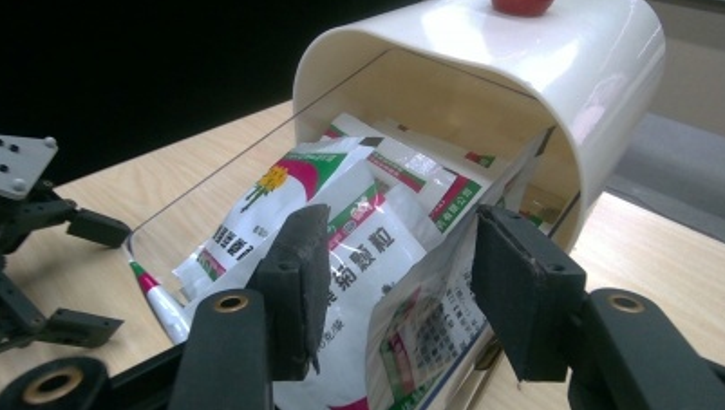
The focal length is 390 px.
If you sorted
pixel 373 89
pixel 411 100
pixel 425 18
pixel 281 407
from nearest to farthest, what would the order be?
pixel 281 407
pixel 425 18
pixel 373 89
pixel 411 100

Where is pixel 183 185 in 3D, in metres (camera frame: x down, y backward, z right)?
(-0.020, -0.403, -0.183)

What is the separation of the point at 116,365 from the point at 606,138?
300 millimetres

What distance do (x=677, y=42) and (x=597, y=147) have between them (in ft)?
4.634

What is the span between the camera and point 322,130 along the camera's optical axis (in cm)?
19.8

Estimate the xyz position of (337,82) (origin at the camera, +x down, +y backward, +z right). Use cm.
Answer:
(-6.0, -19.1, -1.2)

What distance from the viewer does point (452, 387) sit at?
0.457 ft

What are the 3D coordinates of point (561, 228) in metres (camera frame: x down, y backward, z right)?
(0.008, -0.128, 0.065)

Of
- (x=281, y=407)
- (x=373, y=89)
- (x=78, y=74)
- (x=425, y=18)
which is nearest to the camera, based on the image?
(x=281, y=407)

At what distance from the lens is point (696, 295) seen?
320mm

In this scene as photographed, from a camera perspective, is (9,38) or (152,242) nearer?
(152,242)

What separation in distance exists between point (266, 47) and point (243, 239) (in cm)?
80.0

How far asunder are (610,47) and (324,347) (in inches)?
5.93

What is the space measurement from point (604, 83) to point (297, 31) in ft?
2.862

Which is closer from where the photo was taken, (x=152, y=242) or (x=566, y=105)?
(x=566, y=105)

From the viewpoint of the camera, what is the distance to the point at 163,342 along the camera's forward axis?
0.270m

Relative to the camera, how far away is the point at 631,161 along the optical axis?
1618mm

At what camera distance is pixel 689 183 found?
1.516 m

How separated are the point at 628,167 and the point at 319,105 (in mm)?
1787

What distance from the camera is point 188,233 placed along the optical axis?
6.45 inches

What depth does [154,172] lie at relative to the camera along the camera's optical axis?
415mm

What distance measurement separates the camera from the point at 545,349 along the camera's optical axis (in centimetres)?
7.2

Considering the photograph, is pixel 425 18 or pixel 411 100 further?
pixel 411 100
